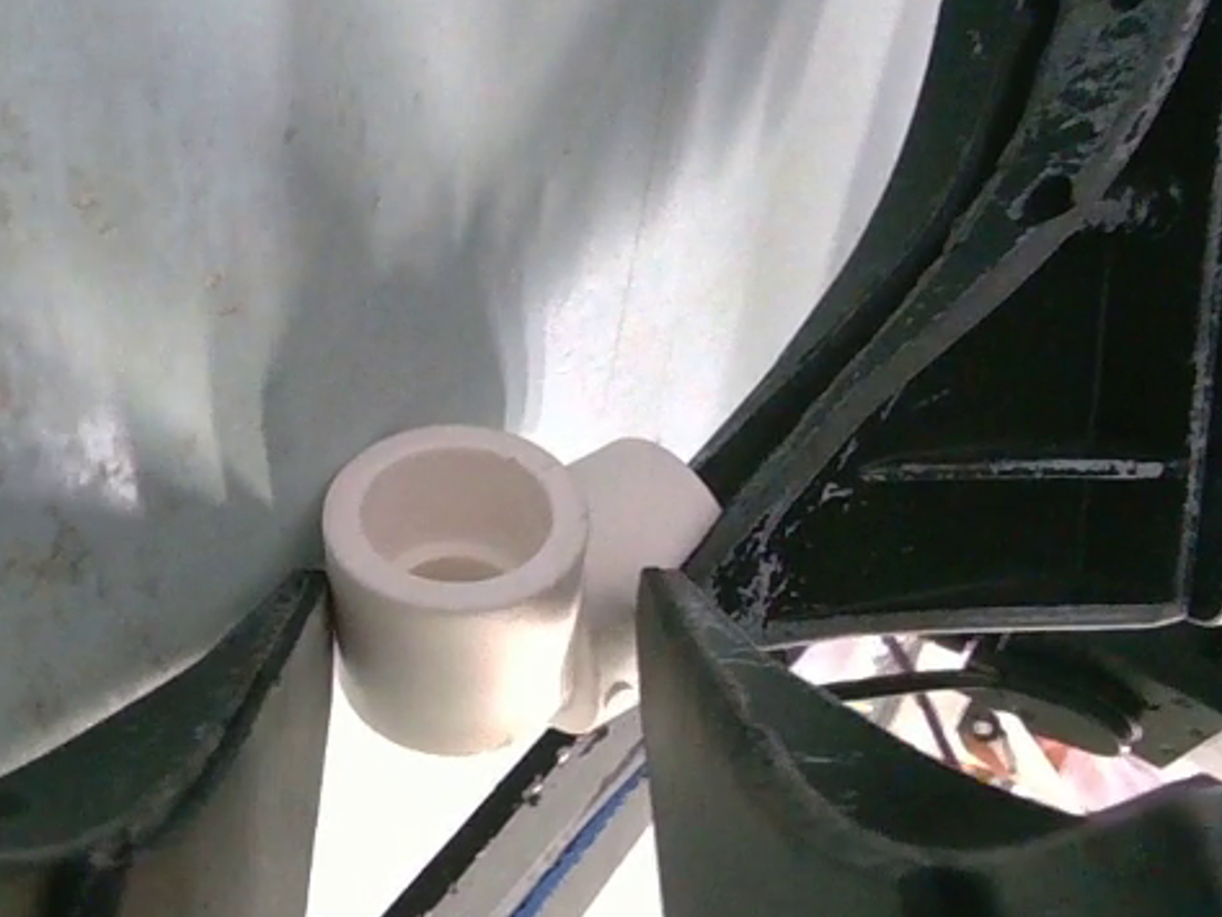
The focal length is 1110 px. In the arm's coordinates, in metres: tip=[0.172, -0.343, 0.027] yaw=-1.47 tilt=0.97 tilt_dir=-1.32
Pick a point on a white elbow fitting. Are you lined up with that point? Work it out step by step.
White elbow fitting: pixel (489, 543)
Going straight down, the gripper lands at: (490, 589)
Gap right in the picture ≈ 0.007 m
Gap up in the picture ≈ 0.000 m
Picture right, in the arm's axes = (cos(yaw), sin(yaw)) = (cos(-1.47), sin(-1.47)) = (0.101, -0.995)
Picture up, in the arm's axes = (-sin(yaw), cos(yaw)) = (0.995, 0.101)
Move = gap right × picture right + gap up × picture up = 0.007 × (0.101, -0.995) + 0.000 × (0.995, 0.101) = (0.001, -0.007) m
New position = tip + move = (0.172, -0.343) + (0.001, -0.007) = (0.173, -0.350) m
Length of the move = √(0.001² + (-0.007)²) = 0.007 m
Lined up (within 0.02 m)? 0.007 < 0.02, so yes
